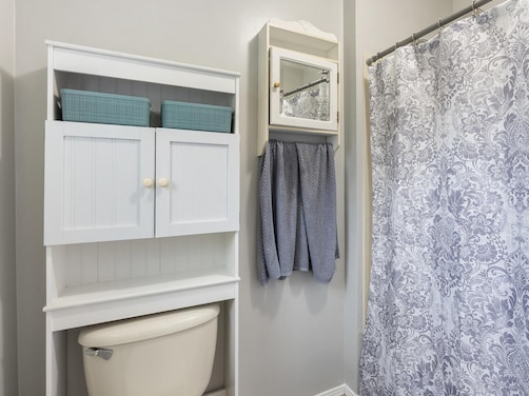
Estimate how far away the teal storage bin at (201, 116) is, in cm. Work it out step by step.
Endpoints: (160, 113), (232, 119)
Real size ≈ 28.0 cm
Apparent size = sqrt((232 - 160)^2 + (119 - 113)^2) = 72 px
Focal length ≈ 290 px
Depth = focal length * real size / apparent size = 290 * 28.0 / 72 = 112.8 cm
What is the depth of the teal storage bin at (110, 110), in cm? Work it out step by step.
Endpoints: (60, 104), (150, 111)
Real size ≈ 30.6 cm
Apparent size = sqrt((150 - 60)^2 + (111 - 104)^2) = 90 px
Depth = focal length * real size / apparent size = 290 * 30.6 / 90 = 98.6 cm
